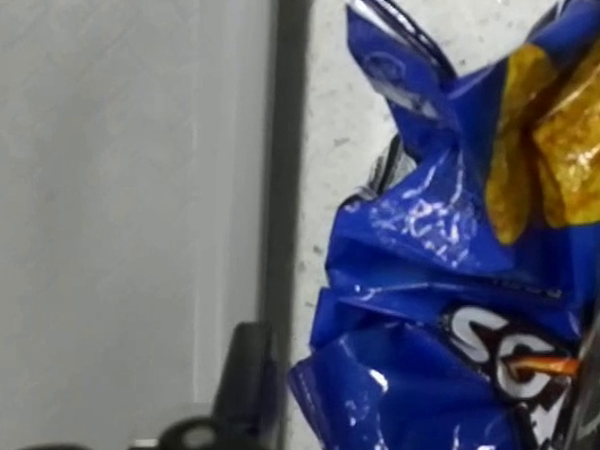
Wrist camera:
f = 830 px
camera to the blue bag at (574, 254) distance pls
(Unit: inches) Around 6.0in
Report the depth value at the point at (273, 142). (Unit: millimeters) Around 214mm
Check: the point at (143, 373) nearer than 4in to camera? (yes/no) No
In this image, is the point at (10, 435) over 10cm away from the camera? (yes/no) Yes
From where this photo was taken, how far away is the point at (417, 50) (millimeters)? Around 152mm
